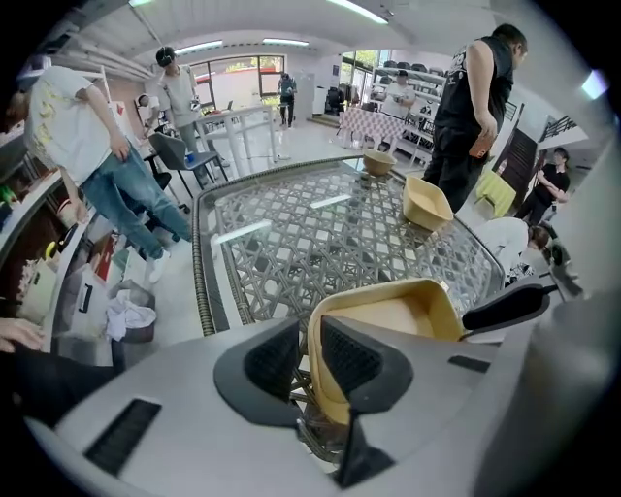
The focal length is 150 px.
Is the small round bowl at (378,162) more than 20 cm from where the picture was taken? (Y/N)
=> Y
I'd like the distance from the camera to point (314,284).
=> It's 21.1 cm away.
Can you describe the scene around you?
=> You are in a bright indoor room, with your gripper facing a glass-topped table that has a woven pattern and a few containers on it. Several people are standing around the room, with cluttered shelves on the left. Windows, more shelving and a table with a checked cloth are in the background.
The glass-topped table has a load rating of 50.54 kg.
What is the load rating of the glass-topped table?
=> 50.54 kg
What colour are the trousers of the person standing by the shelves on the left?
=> They are blue.
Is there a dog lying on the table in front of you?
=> No, there is no dog on the table.
